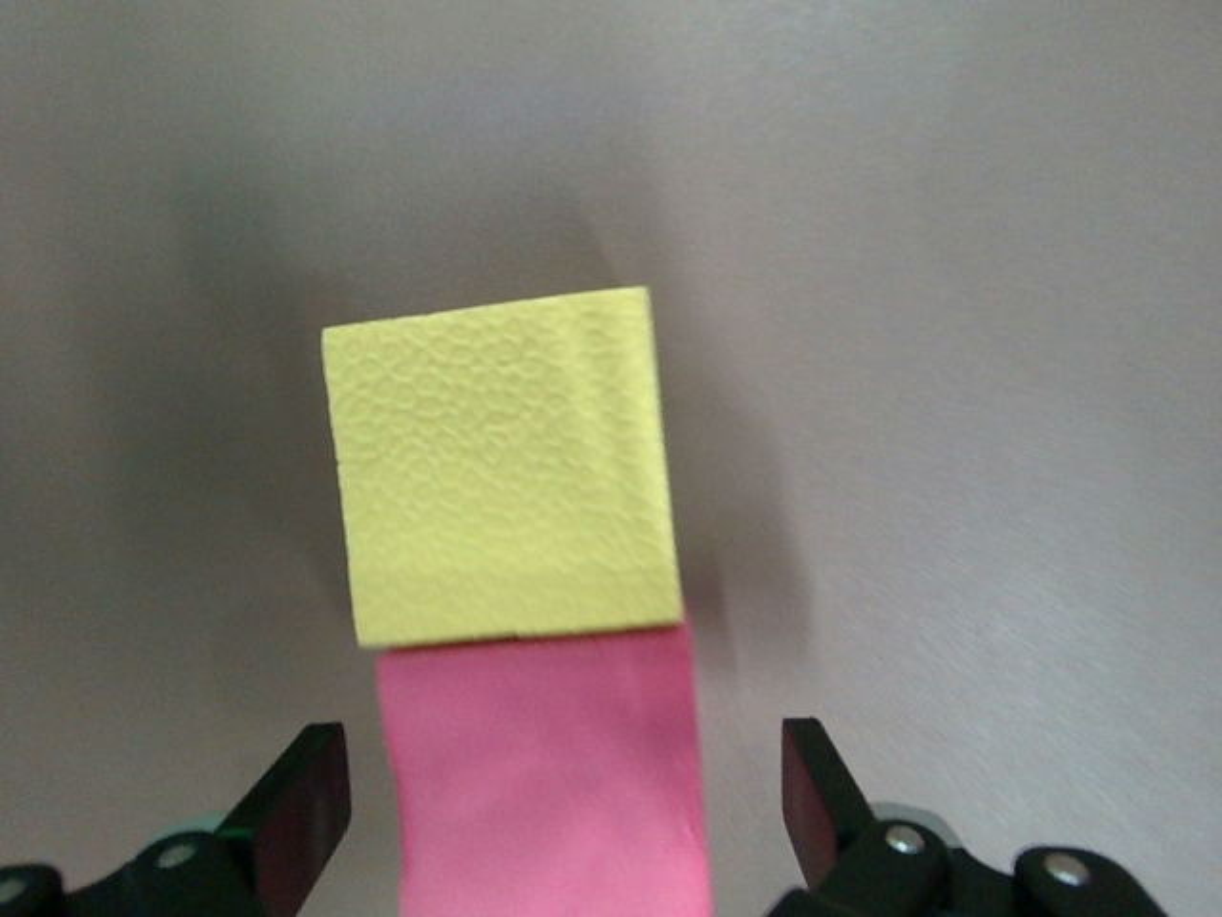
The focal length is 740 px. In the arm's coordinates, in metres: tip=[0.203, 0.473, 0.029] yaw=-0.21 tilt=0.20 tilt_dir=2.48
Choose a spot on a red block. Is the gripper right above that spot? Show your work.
Red block: at (539, 774)
Where the gripper would land: (567, 730)
Gap right in the picture ≈ 0.002 m
Gap up in the picture ≈ 0.002 m
Picture right, in the arm's axes = (cos(yaw), sin(yaw)) = (cos(-0.21), sin(-0.21)) = (0.978, -0.208)
Picture up, in the arm's axes = (-sin(yaw), cos(yaw)) = (0.208, 0.978)
Move = gap right * picture right + gap up * picture up = 0.002 * (0.978, -0.208) + 0.002 * (0.208, 0.978) = (0.002, 0.002) m
Goal = tip + move = (0.203, 0.473) + (0.002, 0.002) = (0.205, 0.475) m
Distance to move = sqrt(0.002^2 + 0.002^2) = 0.003 m
Lined up (within 0.02 m)? 0.003 < 0.02, so yes
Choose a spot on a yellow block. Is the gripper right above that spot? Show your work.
Yellow block: at (501, 465)
Where the gripper would land: (567, 730)
Gap right in the picture ≈ -0.003 m
Gap up in the picture ≈ 0.060 m
Picture right, in the arm's axes = (cos(yaw), sin(yaw)) = (cos(-0.21), sin(-0.21)) = (0.978, -0.208)
Picture up, in the arm's axes = (-sin(yaw), cos(yaw)) = (0.208, 0.978)
Move = gap right * picture right + gap up * picture up = -0.003 * (0.978, -0.208) + 0.060 * (0.208, 0.978) = (0.010, 0.059) m
Goal = tip + move = (0.203, 0.473) + (0.010, 0.059) = (0.213, 0.532) m
Distance to move = sqrt(0.010^2 + 0.059^2) = 0.060 m
Lined up (within 0.02 m)? 0.060 >= 0.02, so no
